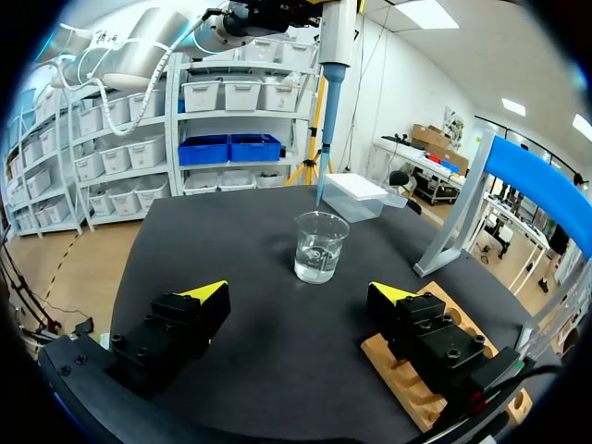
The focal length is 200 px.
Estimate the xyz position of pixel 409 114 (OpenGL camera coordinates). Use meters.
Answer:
(1.788, 1.661, -2.512)

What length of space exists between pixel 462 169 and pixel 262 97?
10.541ft

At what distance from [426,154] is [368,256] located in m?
2.15

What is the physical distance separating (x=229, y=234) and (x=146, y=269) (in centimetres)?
16.3

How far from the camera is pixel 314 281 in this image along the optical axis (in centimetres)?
25.6

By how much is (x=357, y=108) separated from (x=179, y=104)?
2056 mm

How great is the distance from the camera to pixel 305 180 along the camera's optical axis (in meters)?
1.77

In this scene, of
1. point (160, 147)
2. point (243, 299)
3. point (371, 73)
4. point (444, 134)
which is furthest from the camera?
point (444, 134)

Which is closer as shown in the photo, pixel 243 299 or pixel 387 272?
pixel 243 299

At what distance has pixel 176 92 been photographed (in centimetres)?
103.0

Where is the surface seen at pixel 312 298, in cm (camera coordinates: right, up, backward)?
(1.6, -10.7, -23.8)

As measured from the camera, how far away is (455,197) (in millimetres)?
2860

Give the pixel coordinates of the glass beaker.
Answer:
(320,246)

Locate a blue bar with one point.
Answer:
[536, 176]

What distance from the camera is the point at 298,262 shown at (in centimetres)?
25.4

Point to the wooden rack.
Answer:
[420,396]

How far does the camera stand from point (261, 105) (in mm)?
1403

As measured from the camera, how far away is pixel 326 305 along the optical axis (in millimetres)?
228

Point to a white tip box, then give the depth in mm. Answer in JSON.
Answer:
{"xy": [357, 190], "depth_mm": 406}

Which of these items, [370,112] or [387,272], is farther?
[370,112]

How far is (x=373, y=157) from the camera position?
96.58 inches
